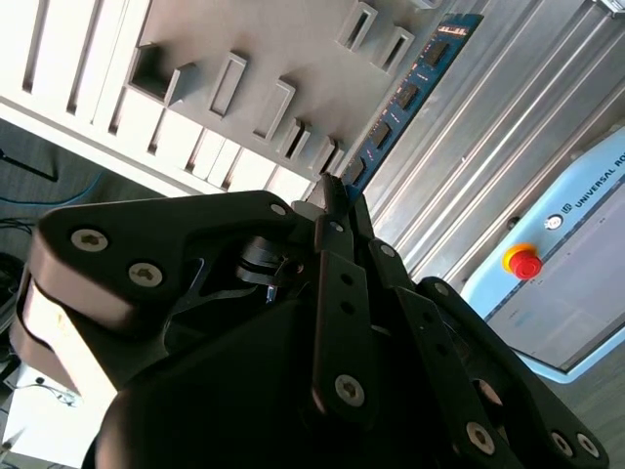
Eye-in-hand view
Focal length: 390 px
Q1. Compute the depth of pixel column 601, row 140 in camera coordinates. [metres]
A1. Approximately 0.358 metres.

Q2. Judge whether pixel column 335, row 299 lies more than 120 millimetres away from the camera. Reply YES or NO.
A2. NO

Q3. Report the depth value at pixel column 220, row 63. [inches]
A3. 13.3 inches or so.

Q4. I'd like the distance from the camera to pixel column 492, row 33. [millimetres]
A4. The depth is 332 millimetres.

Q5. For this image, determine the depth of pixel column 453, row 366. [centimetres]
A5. Roughly 8.4 centimetres from the viewpoint.

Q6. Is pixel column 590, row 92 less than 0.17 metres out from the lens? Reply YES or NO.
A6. NO

